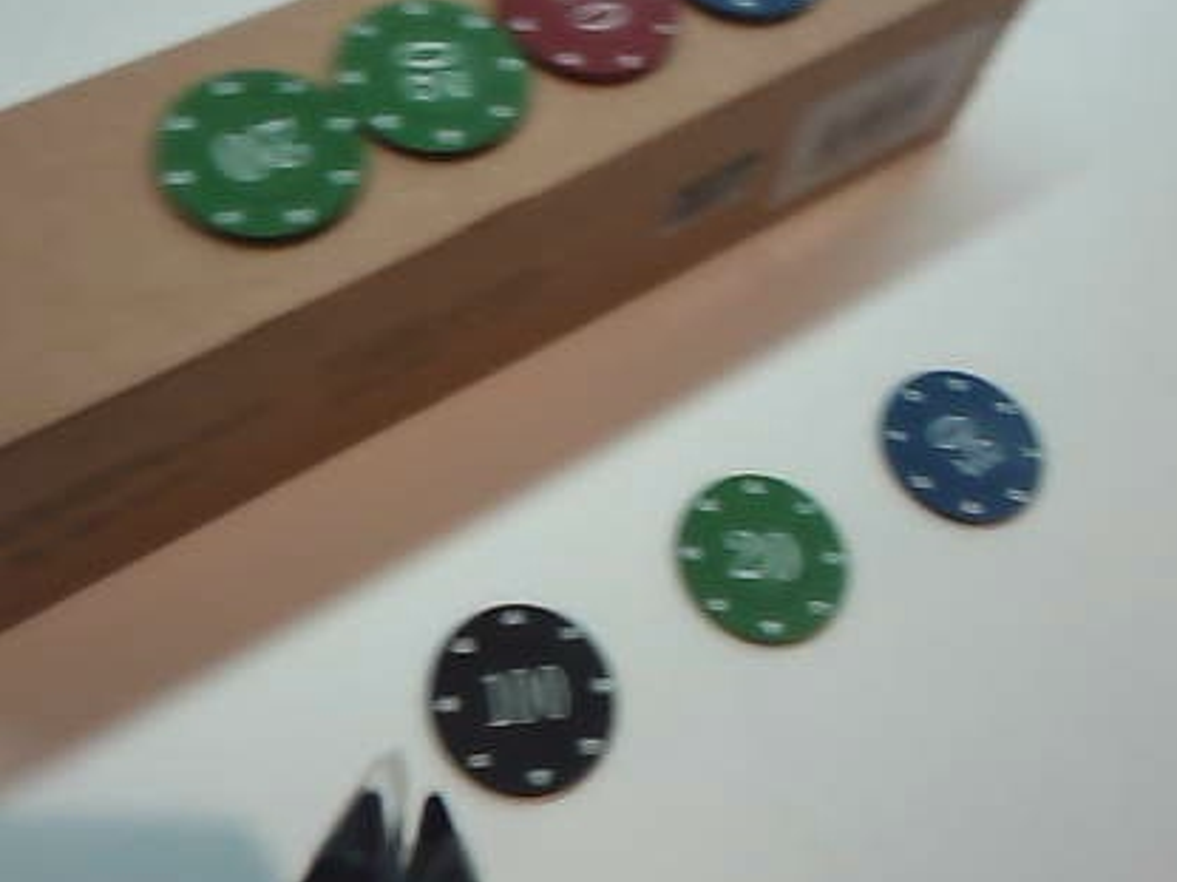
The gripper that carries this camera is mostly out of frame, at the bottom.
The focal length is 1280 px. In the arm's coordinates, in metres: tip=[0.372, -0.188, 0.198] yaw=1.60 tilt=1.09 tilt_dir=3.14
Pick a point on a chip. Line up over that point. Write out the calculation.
Chip: pixel (523, 701)
Going straight down, the gripper lands: below the picture
Error right in the picture: about 0.020 m
Error up in the picture: about 0.061 m
Picture right, in the arm's axes = (cos(yaw), sin(yaw)) = (cos(1.60), sin(1.60)) = (-0.029, 1.000)
Picture up, in the arm's axes = (-sin(yaw), cos(yaw)) = (-1.000, -0.029)
Move = error right * picture right + error up * picture up = 0.020 * (-0.029, 1.000) + 0.061 * (-1.000, -0.029) = (-0.062, 0.018) m
Goal = tip + move = (0.372, -0.188) + (-0.062, 0.018) = (0.310, -0.170) m
Length of the move = sqrt((-0.062)^2 + 0.018^2) = 0.065 m
Lined up before moving (within 0.02 m)? 0.065 >= 0.02, so no
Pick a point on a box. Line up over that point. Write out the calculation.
Box: pixel (18, 333)
Going straight down, the gripper lands: below the picture
Error right in the picture: about -0.071 m
Error up in the picture: about 0.097 m
Picture right, in the arm's axes = (cos(yaw), sin(yaw)) = (cos(1.60), sin(1.60)) = (-0.029, 1.000)
Picture up, in the arm's axes = (-sin(yaw), cos(yaw)) = (-1.000, -0.029)
Move = error right * picture right + error up * picture up = -0.071 * (-0.029, 1.000) + 0.097 * (-1.000, -0.029) = (-0.095, -0.074) m
Goal = tip + move = (0.372, -0.188) + (-0.095, -0.074) = (0.277, -0.262) m
Length of the move = sqrt((-0.095)^2 + (-0.074)^2) = 0.120 m
Lined up before moving (within 0.02 m)? 0.120 >= 0.02, so no
